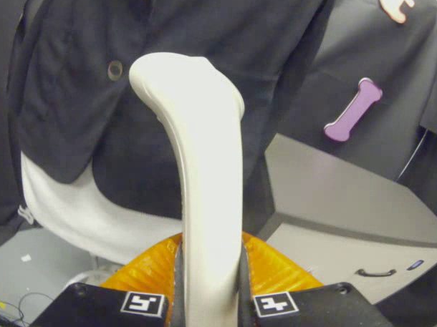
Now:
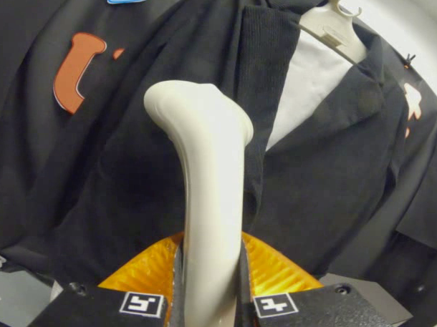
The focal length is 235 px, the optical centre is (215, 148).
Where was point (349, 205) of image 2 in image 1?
[272, 7]
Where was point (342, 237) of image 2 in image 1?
[281, 44]
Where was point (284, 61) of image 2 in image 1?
out of view
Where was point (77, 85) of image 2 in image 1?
hidden
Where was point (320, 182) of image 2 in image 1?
out of view
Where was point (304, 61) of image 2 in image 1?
out of view
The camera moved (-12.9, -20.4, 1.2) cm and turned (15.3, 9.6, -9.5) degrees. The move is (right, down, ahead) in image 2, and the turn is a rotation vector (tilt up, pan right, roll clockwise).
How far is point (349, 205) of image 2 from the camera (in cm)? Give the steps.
In image 1: (272, 7)
Lens distortion: too large to triangulate
Estimated depth ≈ 27.2 cm
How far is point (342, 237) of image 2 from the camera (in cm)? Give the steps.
In image 1: (281, 44)
Lens distortion: too large to triangulate
Estimated depth ≈ 27.2 cm
